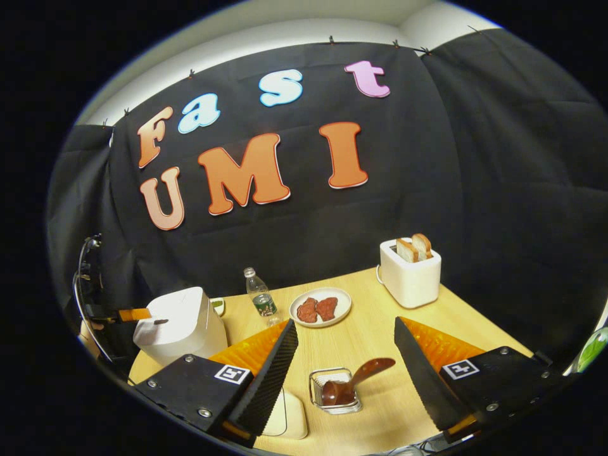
Give me the depth of the point at (363, 208). Give it in m. Roughly is fine.
Approx. 0.80 meters

Less than 0.3 meters from the camera: is that where the point at (294, 111) is?
Nope

How far does the camera sit from the point at (250, 159)? Give it in m. Roughly is fine.
Approx. 0.75 meters

Let me check the distance from the point at (491, 215) to the point at (387, 83). Give it in m. Roughly is fine.
Approx. 0.81 meters

